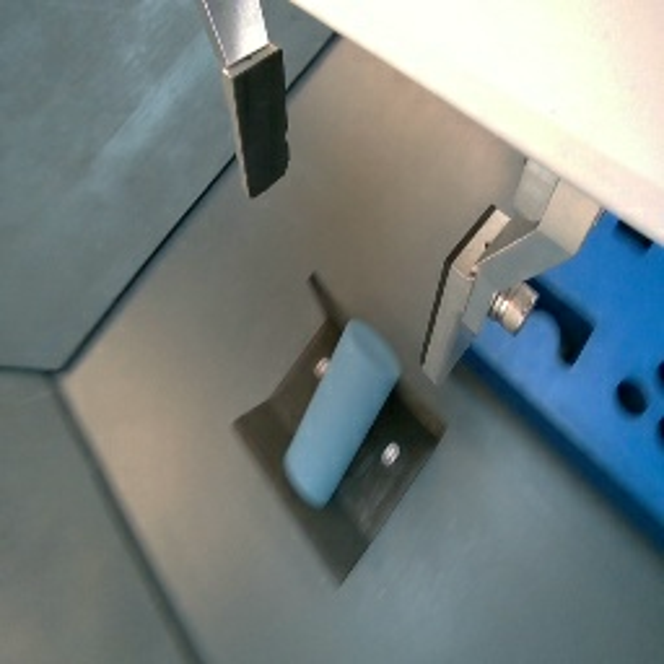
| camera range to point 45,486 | 34 cm |
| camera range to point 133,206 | 38 cm |
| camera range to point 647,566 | 27 cm |
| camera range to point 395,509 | 31 cm |
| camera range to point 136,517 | 35 cm |
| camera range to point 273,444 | 32 cm |
